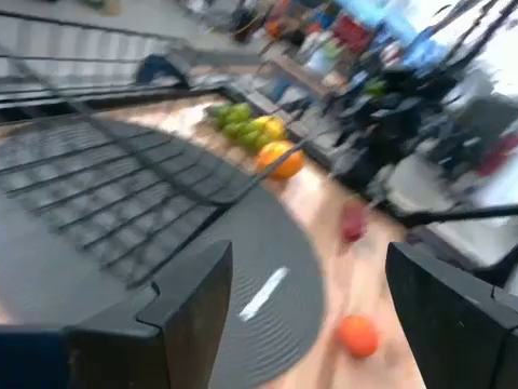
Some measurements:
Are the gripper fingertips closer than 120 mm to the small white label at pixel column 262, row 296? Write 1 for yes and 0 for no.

0

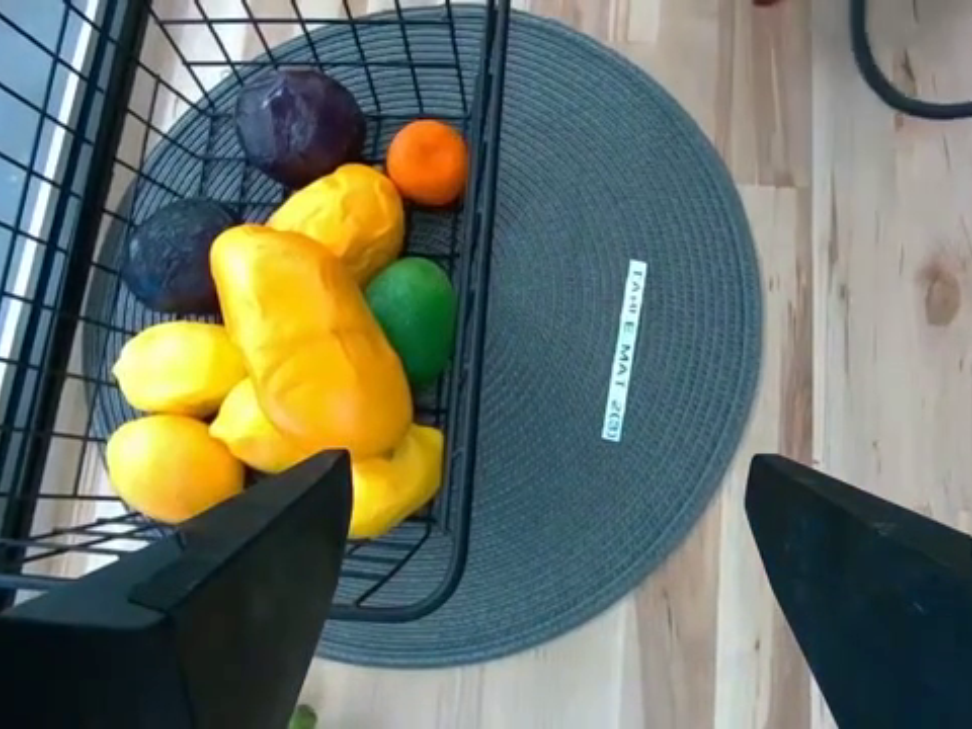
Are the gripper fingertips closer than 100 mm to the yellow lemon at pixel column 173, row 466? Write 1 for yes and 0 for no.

0

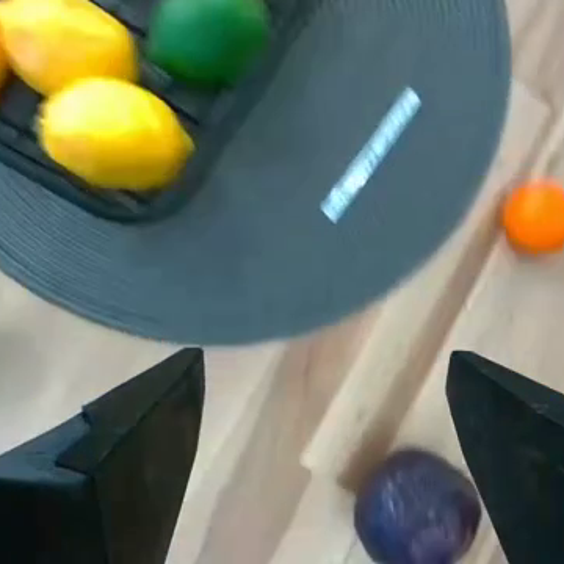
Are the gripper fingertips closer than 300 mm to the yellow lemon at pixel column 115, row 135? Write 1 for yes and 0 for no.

1

